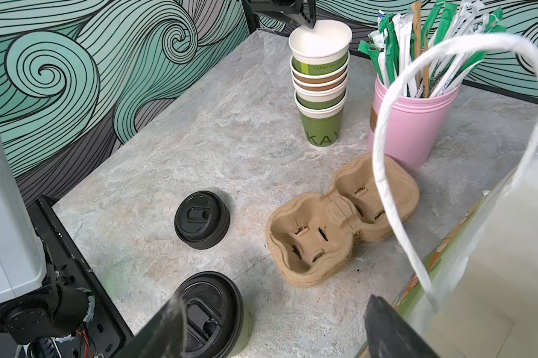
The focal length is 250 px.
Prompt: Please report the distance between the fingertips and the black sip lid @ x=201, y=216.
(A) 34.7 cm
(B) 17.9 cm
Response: (A)

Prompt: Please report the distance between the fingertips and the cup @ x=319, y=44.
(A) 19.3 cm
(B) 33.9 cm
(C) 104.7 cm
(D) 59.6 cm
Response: (B)

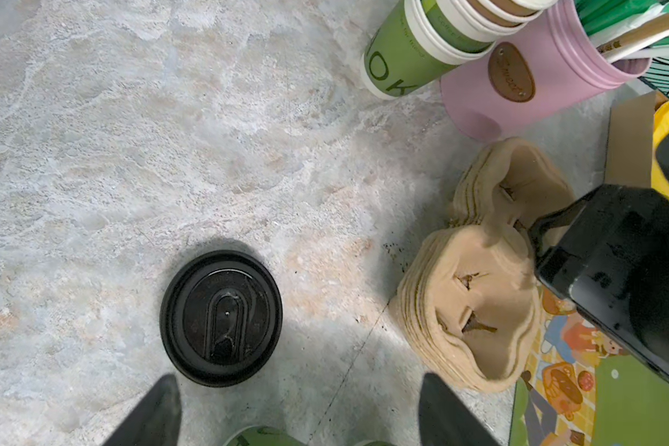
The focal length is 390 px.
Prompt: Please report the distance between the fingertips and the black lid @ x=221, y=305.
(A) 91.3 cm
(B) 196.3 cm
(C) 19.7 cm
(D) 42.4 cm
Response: (C)

